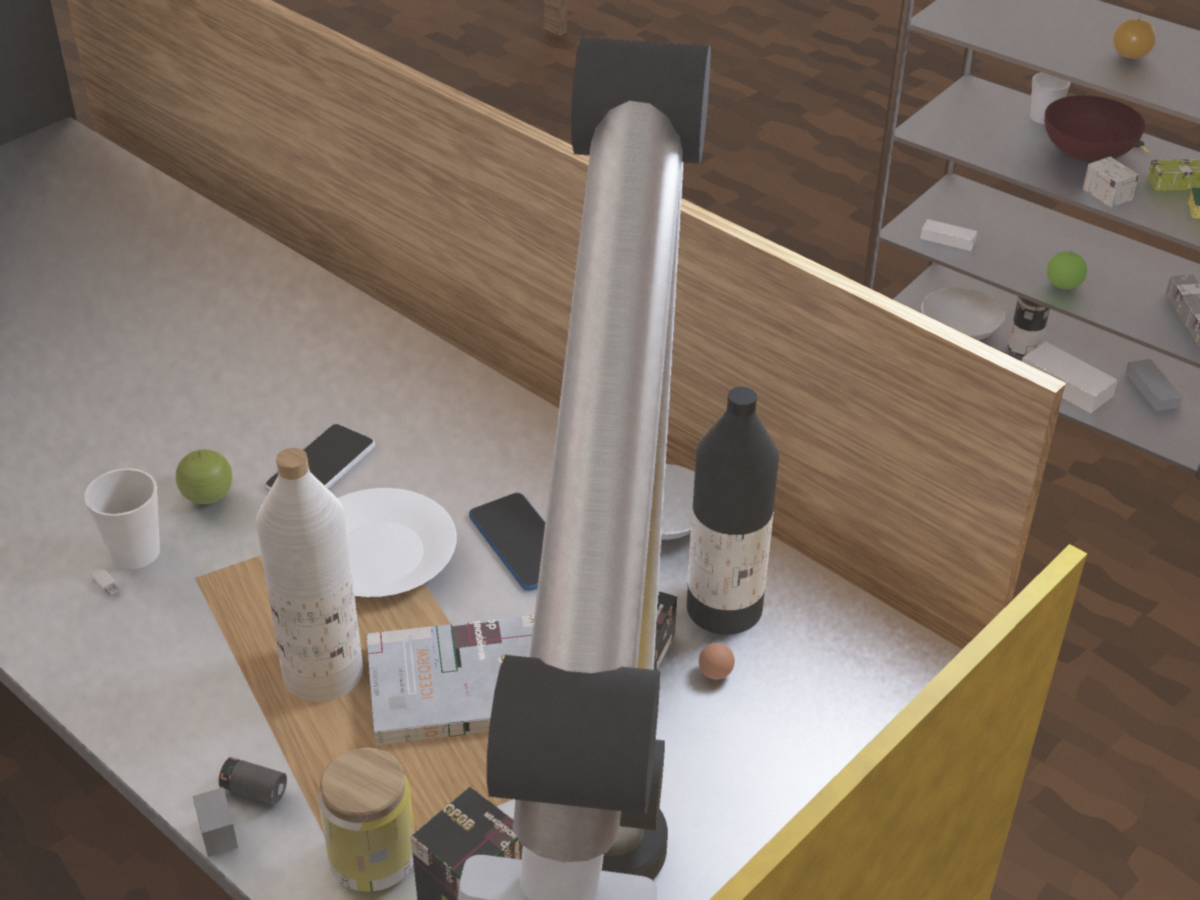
Q: How far do you reckon the USB stick at column 104, row 581 is from the bottle at column 732, row 519?
A. 0.73 m
B. 0.51 m
A: A
Q: From the camera's point of view, is the bottle at column 732, row 519 more than 1 m away?
A. No
B. Yes
A: B
Q: Let me know whether the cup at column 126, row 516 is farther from the camera than 3.3 m.
A. No
B. Yes
A: A
Q: When you look at this picture and think about how far things are from the camera, which would you say is nearer, the USB stick at column 104, row 581 or the surface at column 686, row 175?
A. the surface at column 686, row 175
B. the USB stick at column 104, row 581
A: B
Q: I need to know: is the phone at column 513, row 535 nearer the camera than the surface at column 624, row 478 is?
A. Yes
B. No
A: B
Q: Can you tell if the surface at column 659, row 180 is closer to the camera than the surface at column 404, row 134?
A. No
B. Yes
A: B
